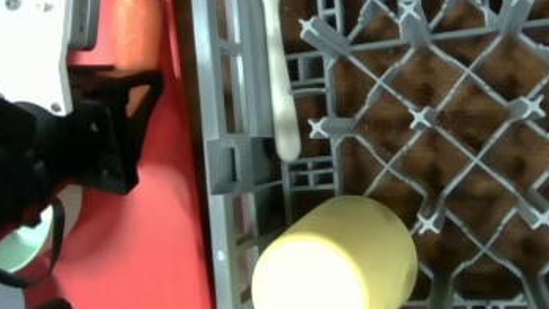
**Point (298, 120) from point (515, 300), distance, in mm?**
approx 178 mm

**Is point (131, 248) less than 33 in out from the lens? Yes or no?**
yes

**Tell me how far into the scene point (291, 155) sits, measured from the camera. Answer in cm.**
Close to 33.7 cm.

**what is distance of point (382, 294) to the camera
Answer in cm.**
About 24.3 cm from the camera.

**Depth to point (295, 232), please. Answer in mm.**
242 mm, roughly.

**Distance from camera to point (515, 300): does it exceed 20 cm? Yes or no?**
yes

